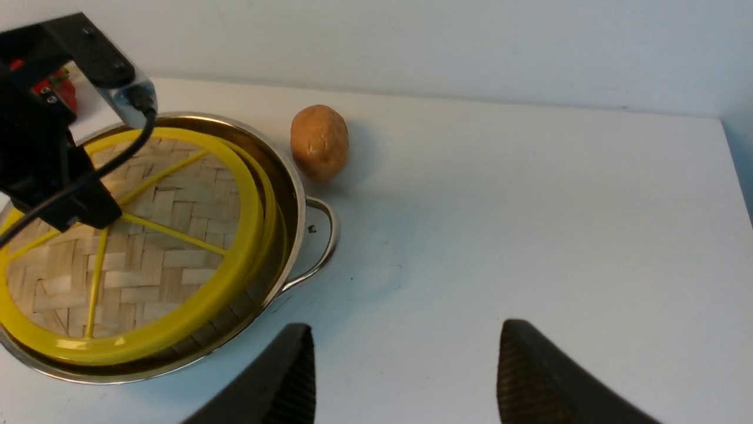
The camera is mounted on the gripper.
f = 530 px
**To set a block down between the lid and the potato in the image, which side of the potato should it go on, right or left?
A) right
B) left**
B)

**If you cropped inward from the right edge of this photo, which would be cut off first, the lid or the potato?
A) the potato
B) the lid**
A)

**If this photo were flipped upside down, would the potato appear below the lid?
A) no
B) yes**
B)

